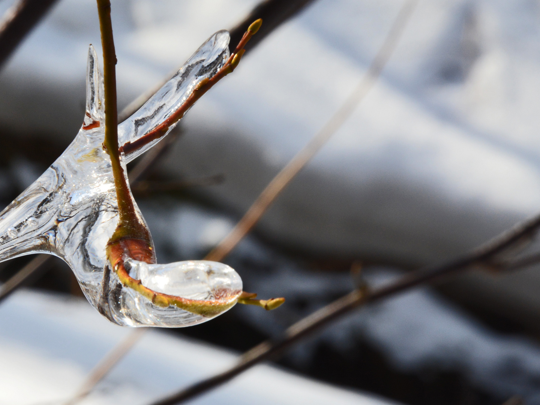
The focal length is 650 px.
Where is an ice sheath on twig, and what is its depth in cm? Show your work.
Pixel: (94, 211)
Edge pixels: (73, 270), (221, 31)
Apparent span = √((221 − 73)² + (270 − 31)²) = 281 px
Real span ≈ 6.6 cm
Distance from the camera = focal length × real span / apparent span = 650 × 6.6 / 281 = 15.3 cm
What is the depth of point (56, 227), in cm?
15.3
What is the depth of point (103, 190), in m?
0.153
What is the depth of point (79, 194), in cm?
15.4
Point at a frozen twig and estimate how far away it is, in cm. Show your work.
Pixel: (195, 92)
Edge pixels: (122, 153), (261, 25)
Apparent span = √((261 − 122)² + (153 − 25)²) = 189 px
Real span ≈ 4.2 cm
Distance from the camera = focal length × real span / apparent span = 650 × 4.2 / 189 = 14.4 cm
